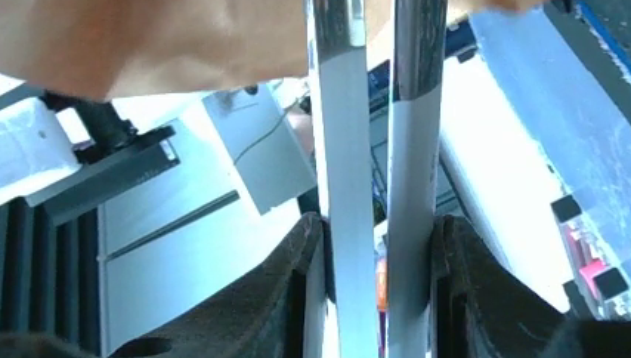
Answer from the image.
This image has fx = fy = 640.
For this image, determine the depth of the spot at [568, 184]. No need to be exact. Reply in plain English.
Relative to the camera, the spot at [568, 184] sits at a depth of 73 cm.

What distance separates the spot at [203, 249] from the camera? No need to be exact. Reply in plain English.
From the viewpoint of this photo, the spot at [203, 249] is 363 cm away.

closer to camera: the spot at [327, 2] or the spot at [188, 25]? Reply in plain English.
Comparing how far the spot at [327, 2] and the spot at [188, 25] are from the camera, the nearer is the spot at [327, 2].

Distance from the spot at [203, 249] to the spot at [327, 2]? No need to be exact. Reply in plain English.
The vector from the spot at [327, 2] to the spot at [203, 249] has a length of 360 cm.

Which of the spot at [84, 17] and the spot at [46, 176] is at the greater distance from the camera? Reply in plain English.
When the spot at [84, 17] and the spot at [46, 176] are compared by camera distance, the farther is the spot at [46, 176].

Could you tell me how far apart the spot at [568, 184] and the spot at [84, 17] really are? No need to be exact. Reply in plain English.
The direct distance between the spot at [568, 184] and the spot at [84, 17] works out to 65 cm.

